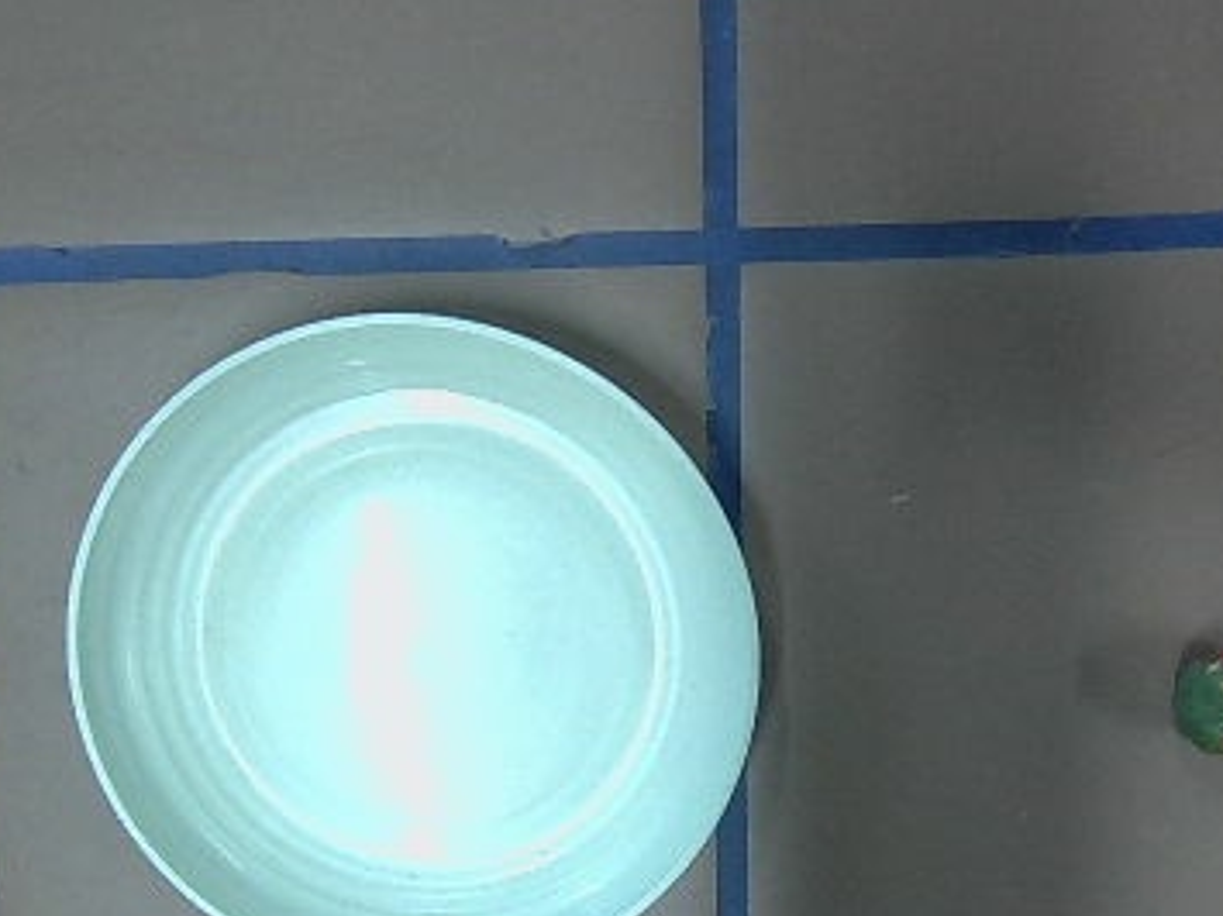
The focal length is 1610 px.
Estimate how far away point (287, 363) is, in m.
0.443
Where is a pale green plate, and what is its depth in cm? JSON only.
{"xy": [418, 635], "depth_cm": 47.2}
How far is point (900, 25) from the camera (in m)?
0.438
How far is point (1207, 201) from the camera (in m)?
0.448
